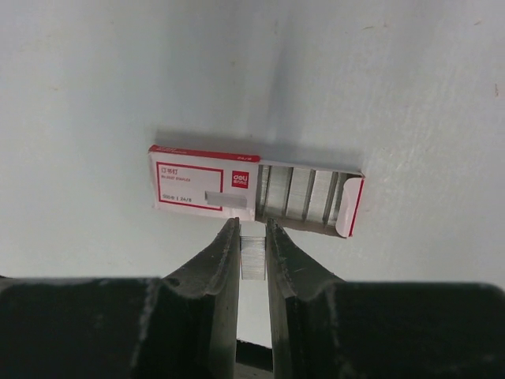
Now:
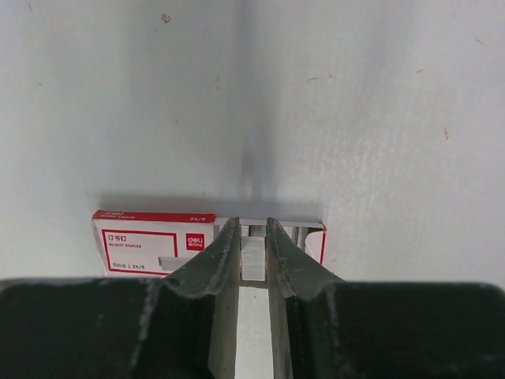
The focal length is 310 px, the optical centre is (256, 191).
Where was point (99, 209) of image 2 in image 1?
[154, 144]
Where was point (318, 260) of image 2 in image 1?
[353, 207]
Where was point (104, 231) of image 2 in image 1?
[158, 164]
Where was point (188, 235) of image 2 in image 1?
[234, 173]
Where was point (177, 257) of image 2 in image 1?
[221, 193]
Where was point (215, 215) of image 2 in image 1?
[260, 157]
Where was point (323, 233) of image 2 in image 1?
[361, 180]
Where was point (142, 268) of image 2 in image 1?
[189, 200]
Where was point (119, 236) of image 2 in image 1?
[171, 169]
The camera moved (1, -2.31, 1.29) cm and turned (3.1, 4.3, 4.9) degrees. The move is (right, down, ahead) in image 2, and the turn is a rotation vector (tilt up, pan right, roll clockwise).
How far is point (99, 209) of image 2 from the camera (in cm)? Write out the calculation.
Match in image 1: (154, 144)
Lens distortion: small
With the camera's turn undone = (154, 144) rotated by (-3.1, -4.3, -4.9) degrees = (125, 170)
Disparity in y = 170 - 209 = -39 px
Pixels from centre = 170 - 191 = -21 px
Depth = (focal length · move down - pixels from centre · move ahead) / disparity = (310 · (-2.31) - (-21) · 1.29) / (-39) = (-716.1 - (-27.09)) / (-39) = -689.01 / (-39) = 17.7 cm
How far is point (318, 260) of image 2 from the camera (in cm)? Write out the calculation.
Match in image 1: (353, 207)
Lens distortion: small
With the camera's turn undone = (353, 207) rotated by (-3.1, -4.3, -4.9) degrees = (330, 216)
Disparity in y = 216 - 260 = -44 px
Pixels from centre = 216 - 191 = 25 px
Depth = (focal length · move down - pixels from centre · move ahead) / disparity = (310 · (-2.31) - 25 · 1.29) / (-44) = (-716.1 - 32.25) / (-44) = -748.35 / (-44) = 17.0 cm
